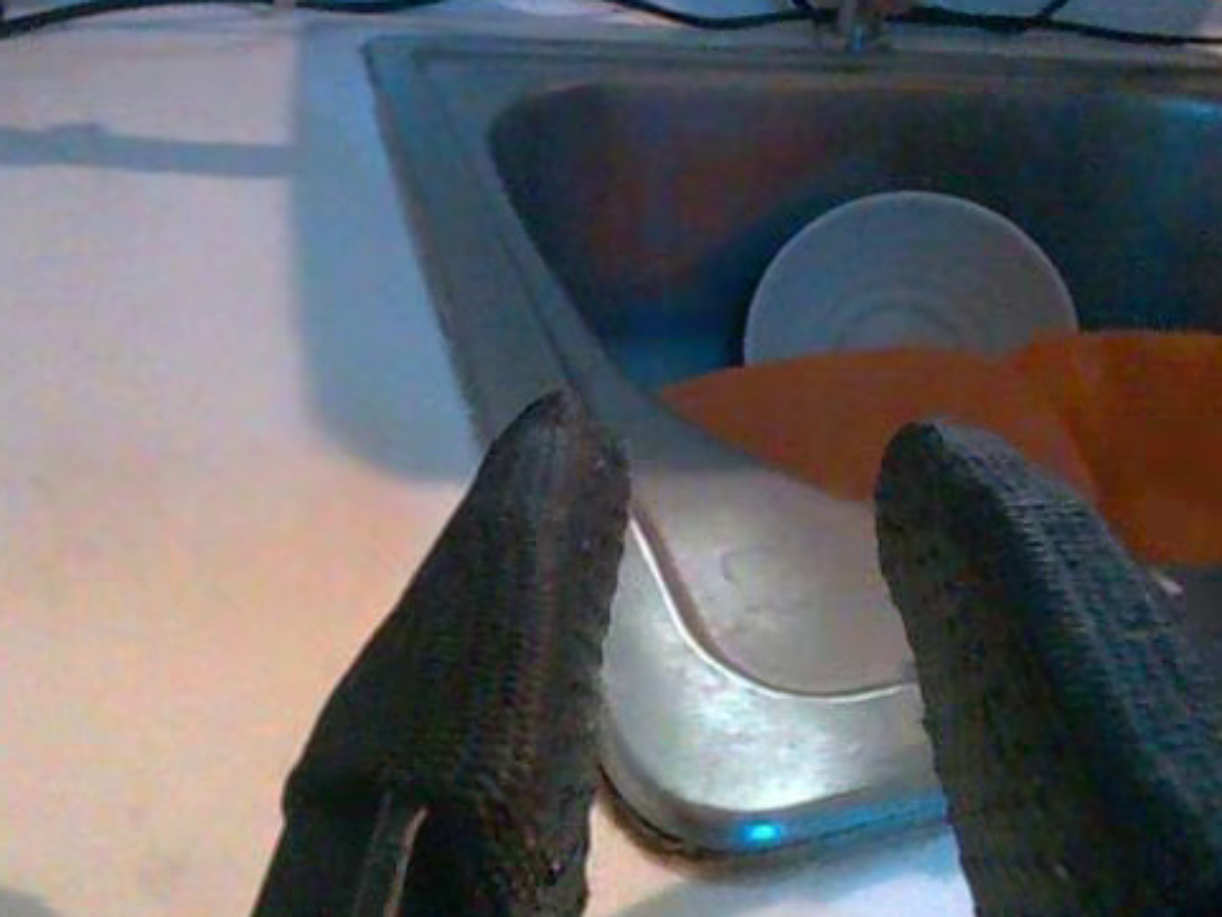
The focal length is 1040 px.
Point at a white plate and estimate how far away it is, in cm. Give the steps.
Position in the image: (887, 270)
Opposite edges: (763, 279), (1055, 269)
Apparent size = √((1055 − 763)² + (279 − 269)²) = 292 px
Real size ≈ 15.2 cm
Distance from the camera = focal length × real size / apparent size = 1040 × 15.2 / 292 = 54.1 cm
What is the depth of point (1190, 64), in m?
0.636
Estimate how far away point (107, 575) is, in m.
0.170
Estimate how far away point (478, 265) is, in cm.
27.7
